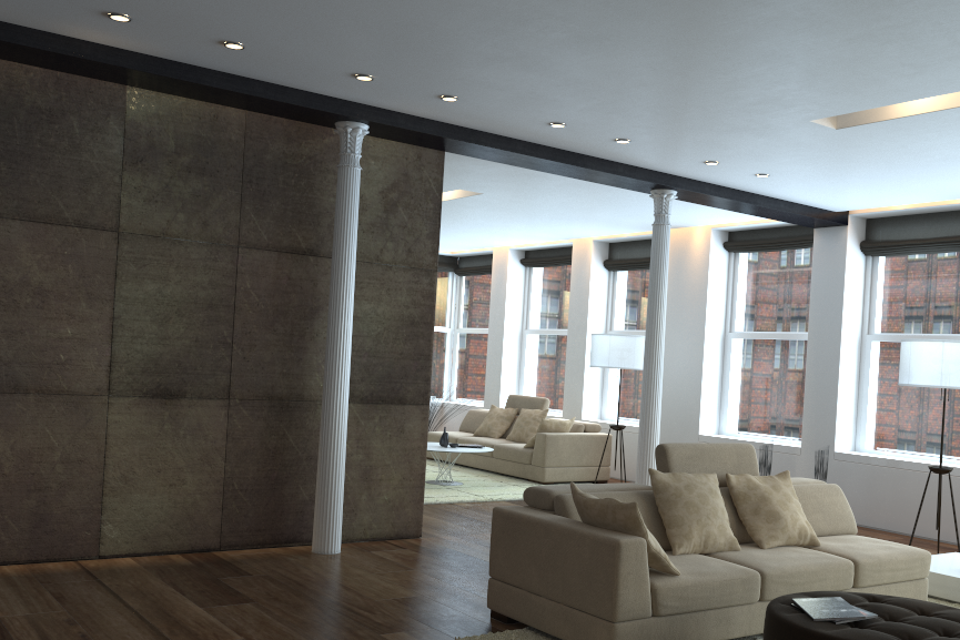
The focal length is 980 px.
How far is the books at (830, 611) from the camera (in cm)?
423.4
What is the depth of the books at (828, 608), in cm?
423.3
